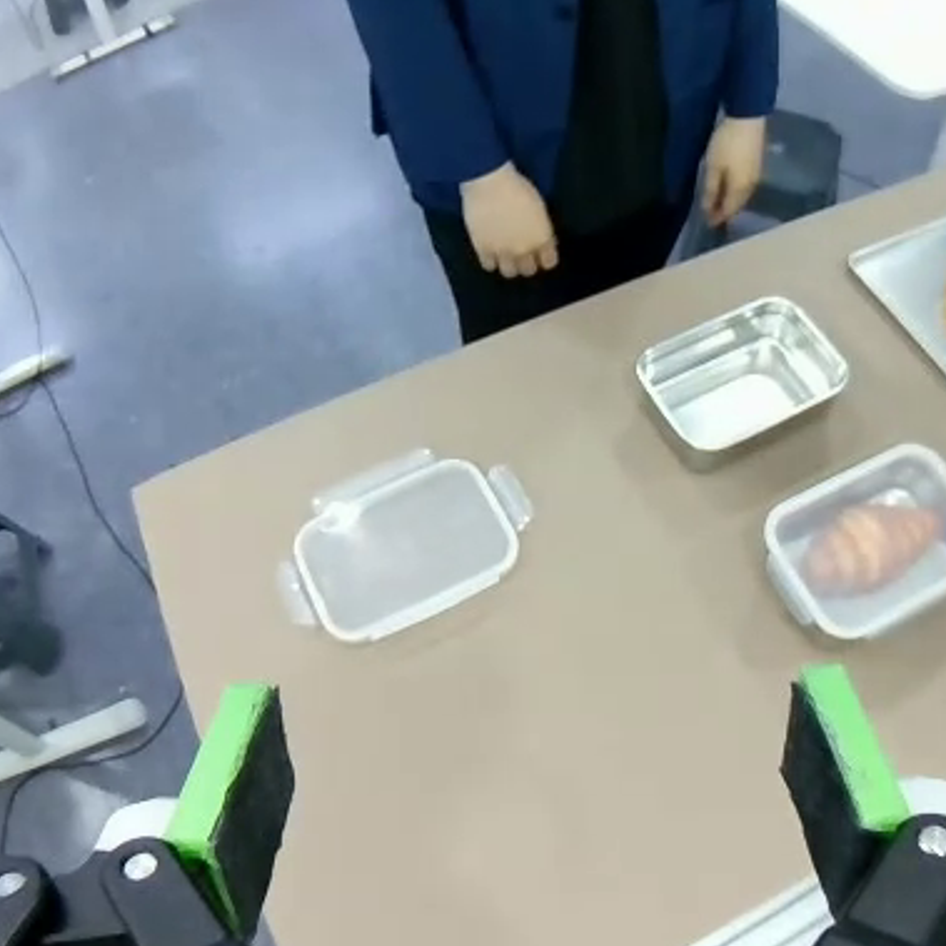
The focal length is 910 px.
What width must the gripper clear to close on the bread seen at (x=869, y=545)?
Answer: Approximately 75 millimeters
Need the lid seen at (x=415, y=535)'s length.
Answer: Approximately 235 millimeters
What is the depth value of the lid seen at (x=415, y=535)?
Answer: Approximately 803 millimeters
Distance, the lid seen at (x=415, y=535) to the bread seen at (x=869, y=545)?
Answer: Approximately 400 millimeters
